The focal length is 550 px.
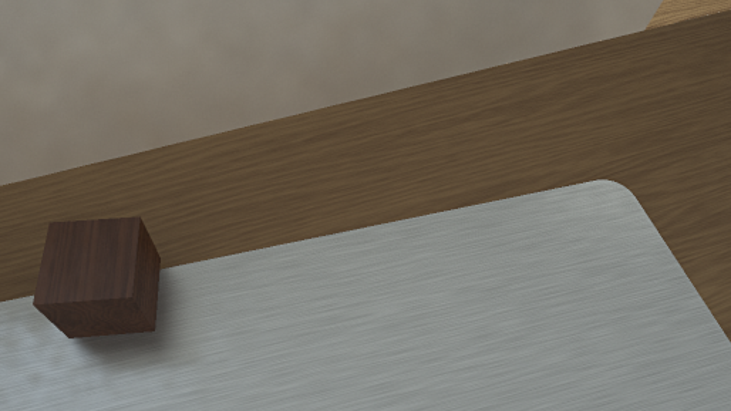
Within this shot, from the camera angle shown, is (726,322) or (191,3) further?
(191,3)

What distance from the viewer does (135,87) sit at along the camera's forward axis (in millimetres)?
530

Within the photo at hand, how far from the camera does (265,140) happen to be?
12.70 inches

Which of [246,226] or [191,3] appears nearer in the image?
[246,226]

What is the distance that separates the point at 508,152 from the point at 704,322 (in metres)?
0.132

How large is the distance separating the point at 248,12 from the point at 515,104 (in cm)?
28.3

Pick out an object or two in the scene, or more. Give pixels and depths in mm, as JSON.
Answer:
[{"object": "cube", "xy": [98, 278], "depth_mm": 222}]

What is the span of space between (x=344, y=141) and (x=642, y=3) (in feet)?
1.941

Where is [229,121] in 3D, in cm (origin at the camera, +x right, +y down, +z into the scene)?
(-15.4, -9.5, 61.7)

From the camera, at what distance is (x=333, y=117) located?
337mm

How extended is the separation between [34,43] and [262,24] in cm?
19.9

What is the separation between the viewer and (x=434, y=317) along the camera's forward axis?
268 mm

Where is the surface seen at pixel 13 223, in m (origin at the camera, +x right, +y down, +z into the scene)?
(-0.185, 0.010, 0.278)

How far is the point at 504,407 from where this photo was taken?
0.247 m

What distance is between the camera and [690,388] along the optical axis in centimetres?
25.9

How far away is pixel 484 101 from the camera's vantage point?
0.354 m

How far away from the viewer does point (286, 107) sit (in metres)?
0.634
